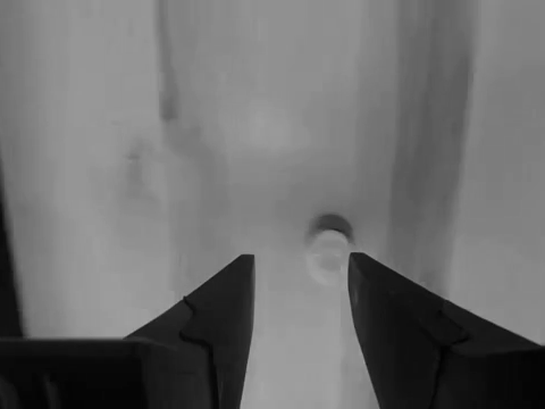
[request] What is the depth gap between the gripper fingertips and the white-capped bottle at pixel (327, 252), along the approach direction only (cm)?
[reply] 2.0
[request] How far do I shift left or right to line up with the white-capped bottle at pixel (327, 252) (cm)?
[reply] right by 1.0
